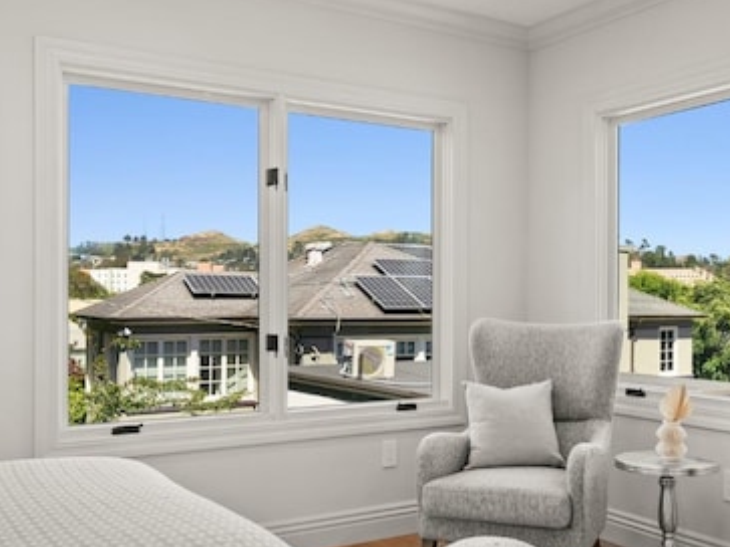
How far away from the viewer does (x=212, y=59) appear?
368cm

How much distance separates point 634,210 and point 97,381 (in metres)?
2.54

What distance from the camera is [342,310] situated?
162 inches

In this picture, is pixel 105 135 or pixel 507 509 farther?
pixel 105 135

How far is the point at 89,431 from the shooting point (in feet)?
11.4

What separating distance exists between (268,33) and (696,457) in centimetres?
260

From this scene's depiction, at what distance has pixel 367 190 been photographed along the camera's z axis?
166 inches

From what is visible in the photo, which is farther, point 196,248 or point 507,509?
point 196,248

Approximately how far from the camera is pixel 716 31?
11.3 ft

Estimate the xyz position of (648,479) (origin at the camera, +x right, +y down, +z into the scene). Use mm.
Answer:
(1267, 923, 3695)

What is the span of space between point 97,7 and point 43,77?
1.19 ft

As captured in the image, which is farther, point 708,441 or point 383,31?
point 383,31

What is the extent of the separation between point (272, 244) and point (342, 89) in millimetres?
788

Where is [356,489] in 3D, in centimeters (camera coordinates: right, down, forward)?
(-3, 101, 398)

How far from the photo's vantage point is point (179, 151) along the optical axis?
3779mm

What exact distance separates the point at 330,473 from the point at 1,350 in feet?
4.86

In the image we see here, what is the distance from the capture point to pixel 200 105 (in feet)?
12.5

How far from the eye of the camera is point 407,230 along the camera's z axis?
14.1 feet

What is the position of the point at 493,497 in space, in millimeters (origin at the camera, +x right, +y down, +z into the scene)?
(476, 828, 3103)

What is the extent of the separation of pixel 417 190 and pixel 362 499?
5.08 feet

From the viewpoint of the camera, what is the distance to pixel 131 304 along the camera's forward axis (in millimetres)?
3666
